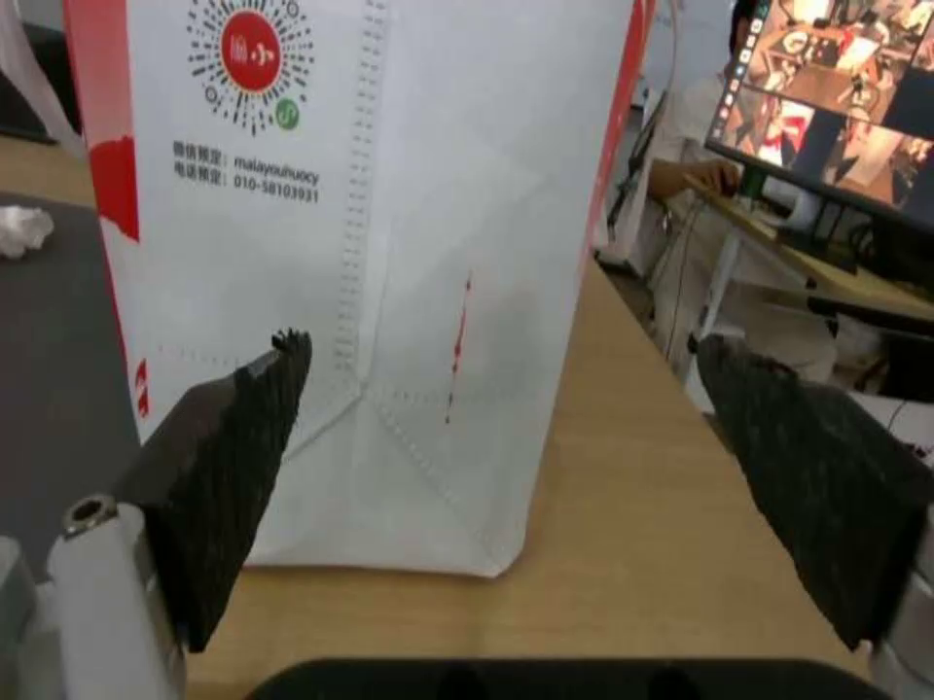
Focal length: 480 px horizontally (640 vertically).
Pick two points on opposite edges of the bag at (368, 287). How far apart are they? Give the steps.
Real size ≈ 21.2 cm
Edges: (114, 287), (578, 287)
Size in the image = 578 - 114 = 464 px
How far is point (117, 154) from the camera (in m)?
0.190
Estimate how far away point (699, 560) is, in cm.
33.2
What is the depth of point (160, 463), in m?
0.074
